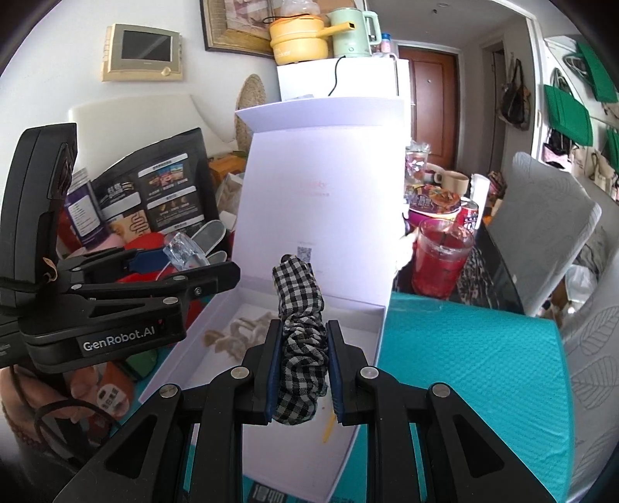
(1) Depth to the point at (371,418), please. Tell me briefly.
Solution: Approximately 6.3 cm.
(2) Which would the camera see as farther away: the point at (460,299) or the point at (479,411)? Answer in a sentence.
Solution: My answer is the point at (460,299).
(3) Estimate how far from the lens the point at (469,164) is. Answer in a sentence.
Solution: It's roughly 248.2 cm from the lens.
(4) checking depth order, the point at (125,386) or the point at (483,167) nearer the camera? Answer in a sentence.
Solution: The point at (125,386) is closer.
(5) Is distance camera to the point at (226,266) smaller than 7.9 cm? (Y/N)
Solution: N
